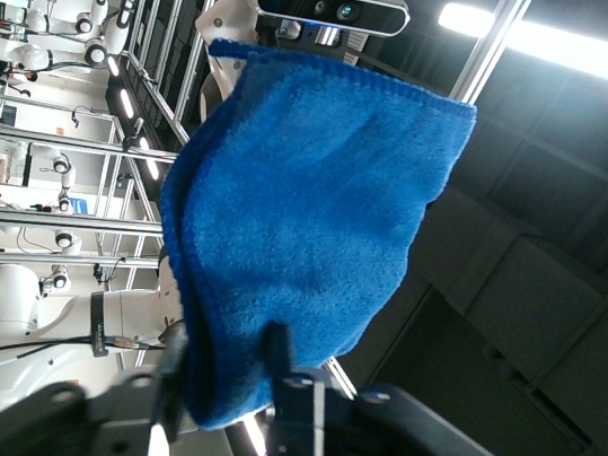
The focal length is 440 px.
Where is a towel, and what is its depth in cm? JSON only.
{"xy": [313, 228], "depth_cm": 15.2}
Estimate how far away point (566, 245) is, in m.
2.17
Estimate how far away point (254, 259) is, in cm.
14.1
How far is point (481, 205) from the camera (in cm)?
236.0
